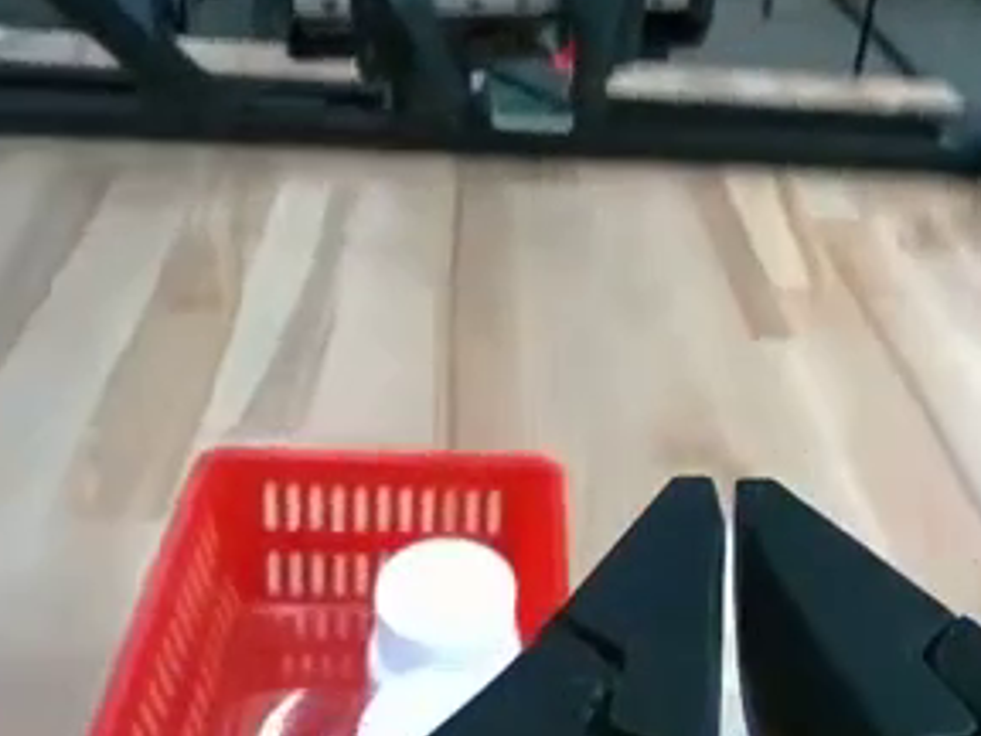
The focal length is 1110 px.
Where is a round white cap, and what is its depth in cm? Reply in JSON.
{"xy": [441, 598], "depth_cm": 28.2}
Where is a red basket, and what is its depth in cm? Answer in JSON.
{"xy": [291, 519], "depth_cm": 35.5}
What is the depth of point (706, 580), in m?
0.08
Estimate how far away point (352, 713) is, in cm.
33.5
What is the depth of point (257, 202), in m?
0.61
